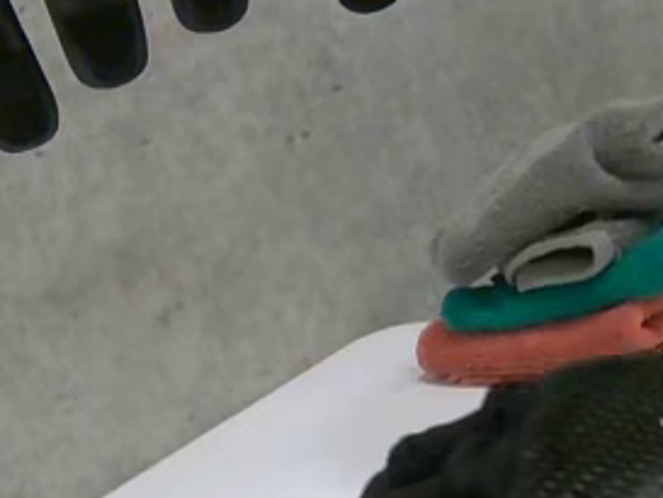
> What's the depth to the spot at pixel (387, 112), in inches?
around 41.7 in
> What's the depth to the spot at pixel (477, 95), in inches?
around 46.6 in
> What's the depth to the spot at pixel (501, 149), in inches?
around 47.7 in
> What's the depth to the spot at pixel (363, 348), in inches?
around 36.5 in
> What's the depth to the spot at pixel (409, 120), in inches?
around 42.7 in
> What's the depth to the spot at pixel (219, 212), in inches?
around 34.4 in
